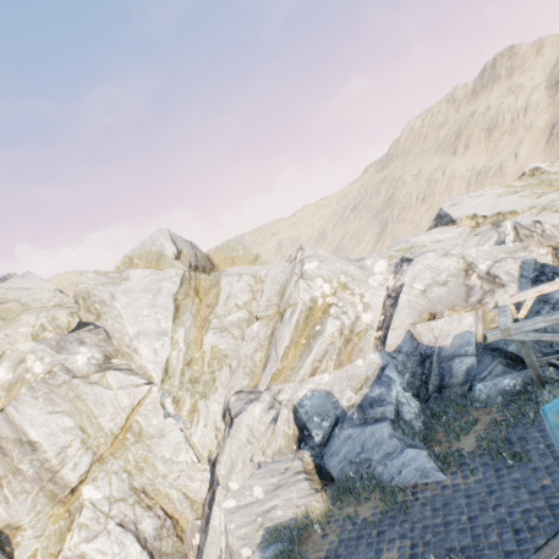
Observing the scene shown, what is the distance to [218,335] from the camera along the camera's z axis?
20946mm

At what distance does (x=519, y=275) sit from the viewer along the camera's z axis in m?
15.8

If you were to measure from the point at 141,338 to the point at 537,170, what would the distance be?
26.0 meters

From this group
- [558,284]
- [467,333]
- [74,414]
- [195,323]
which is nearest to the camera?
[558,284]

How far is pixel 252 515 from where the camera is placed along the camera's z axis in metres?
10.3

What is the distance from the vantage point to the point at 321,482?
11.5 m

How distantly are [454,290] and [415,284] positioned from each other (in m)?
1.60

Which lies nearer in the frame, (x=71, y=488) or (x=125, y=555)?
(x=125, y=555)

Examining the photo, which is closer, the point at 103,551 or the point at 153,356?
the point at 103,551

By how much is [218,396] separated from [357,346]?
7.29 meters

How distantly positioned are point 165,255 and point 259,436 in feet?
44.3

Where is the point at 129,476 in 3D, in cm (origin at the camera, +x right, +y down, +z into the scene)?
(-693, 912, 1710)

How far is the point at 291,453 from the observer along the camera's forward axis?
42.6 feet

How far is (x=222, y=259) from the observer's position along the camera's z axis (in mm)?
29469

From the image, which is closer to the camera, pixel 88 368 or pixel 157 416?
pixel 157 416

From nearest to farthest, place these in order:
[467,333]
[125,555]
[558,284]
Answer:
[558,284] → [467,333] → [125,555]

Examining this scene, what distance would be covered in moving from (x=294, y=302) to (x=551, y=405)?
13374 millimetres

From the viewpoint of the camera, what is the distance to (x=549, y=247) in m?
16.8

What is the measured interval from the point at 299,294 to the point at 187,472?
966cm

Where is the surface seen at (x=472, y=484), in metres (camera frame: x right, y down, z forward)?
(4.48, 4.79, 8.61)

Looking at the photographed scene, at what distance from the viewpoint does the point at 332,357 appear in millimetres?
16184

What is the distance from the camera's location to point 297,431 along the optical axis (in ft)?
46.8

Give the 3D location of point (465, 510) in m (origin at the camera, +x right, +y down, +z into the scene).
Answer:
(4.00, 5.00, 7.93)
